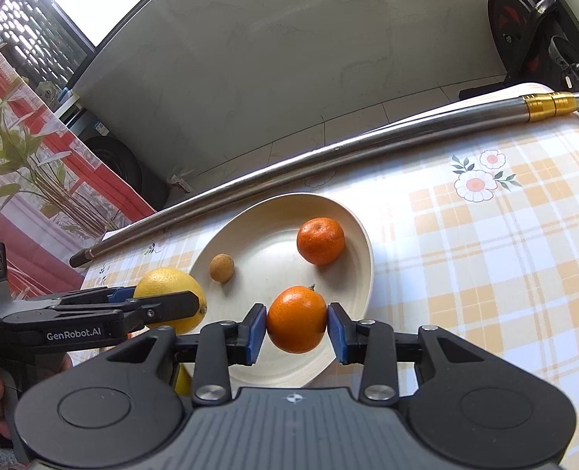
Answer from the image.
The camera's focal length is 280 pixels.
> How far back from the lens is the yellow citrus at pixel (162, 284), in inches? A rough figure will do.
Roughly 8 in from the viewpoint.
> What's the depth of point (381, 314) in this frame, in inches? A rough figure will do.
The camera is 8 in from point (381, 314).
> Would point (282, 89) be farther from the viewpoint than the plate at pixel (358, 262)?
Yes
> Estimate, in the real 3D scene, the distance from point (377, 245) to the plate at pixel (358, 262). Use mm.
About 27 mm apart.
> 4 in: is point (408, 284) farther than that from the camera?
Yes
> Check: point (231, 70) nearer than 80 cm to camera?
No
